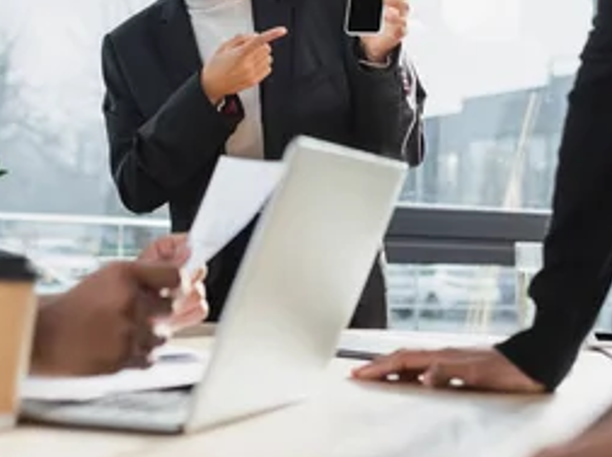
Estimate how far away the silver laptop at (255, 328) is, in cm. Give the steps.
Edge pixels: (129, 432), (405, 164)
Real size ≈ 27.8 cm
Apparent size = sqrt((405 - 129)^2 + (432 - 164)^2) = 385 px
Focal length ≈ 1430 px
Distance = focal length * real size / apparent size = 1430 * 27.8 / 385 = 103.3 cm
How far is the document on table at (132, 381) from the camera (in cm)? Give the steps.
Edge pixels: (22, 389), (204, 363)
Real size ≈ 15.0 cm
Apparent size = sqrt((204 - 22)^2 + (389 - 363)^2) = 184 px
Distance = focal length * real size / apparent size = 1430 * 15.0 / 184 = 116.6 cm
